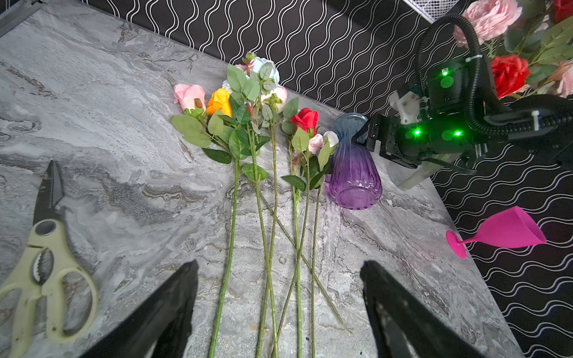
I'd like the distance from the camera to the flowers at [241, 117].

40.2 cm

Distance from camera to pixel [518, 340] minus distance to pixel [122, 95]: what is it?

16.2 cm

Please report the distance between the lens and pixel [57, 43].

34.7 cm

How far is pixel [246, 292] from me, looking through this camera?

28.5 cm

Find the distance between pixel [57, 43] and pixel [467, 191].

111.2 cm

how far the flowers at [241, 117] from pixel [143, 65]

22.5 cm

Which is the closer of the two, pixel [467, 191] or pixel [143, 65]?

pixel [143, 65]

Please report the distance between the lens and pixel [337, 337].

31.0 cm

